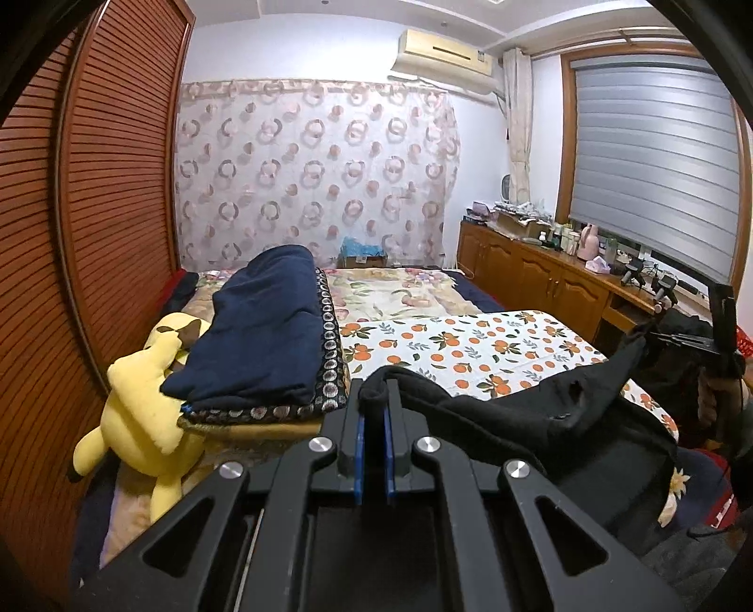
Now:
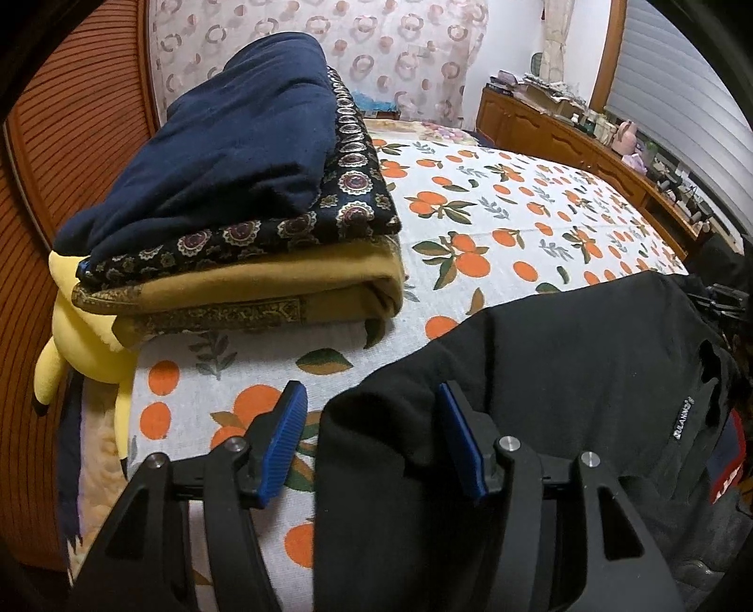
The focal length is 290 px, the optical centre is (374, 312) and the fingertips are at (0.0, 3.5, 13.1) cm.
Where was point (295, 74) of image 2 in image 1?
[295, 305]
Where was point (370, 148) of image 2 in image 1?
[339, 363]
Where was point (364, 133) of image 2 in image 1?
[337, 348]
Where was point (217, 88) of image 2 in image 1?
[247, 297]
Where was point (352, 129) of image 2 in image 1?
[331, 345]
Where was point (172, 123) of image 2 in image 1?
[222, 320]
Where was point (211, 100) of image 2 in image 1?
[246, 309]
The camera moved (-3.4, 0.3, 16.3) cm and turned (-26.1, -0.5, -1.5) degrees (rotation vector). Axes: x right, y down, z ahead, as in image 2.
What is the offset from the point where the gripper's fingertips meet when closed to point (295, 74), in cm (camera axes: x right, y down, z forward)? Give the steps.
In image 1: (295, 305)
Lens distortion: too large to triangulate
Depth by eye ≈ 15.0 cm
Right of the camera ≈ -5.6 cm
Down from the camera ≈ -17.2 cm
From the fingertips = (right, down, depth) − fingertips = (-5.6, -17.2, 15.0) − (0.0, 3.5, 13.1) = (-5.6, -20.7, 1.9) cm
Between the fingers? no
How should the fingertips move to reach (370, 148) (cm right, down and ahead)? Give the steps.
In image 1: (339, 363)
Lens distortion: too large to triangulate
Depth by eye ≈ 14.4 cm
Right of the camera ≈ -0.2 cm
Down from the camera ≈ -9.3 cm
From the fingertips = (right, down, depth) − fingertips = (-0.2, -9.3, 14.4) − (0.0, 3.5, 13.1) = (-0.2, -12.8, 1.3) cm
Between the fingers? no
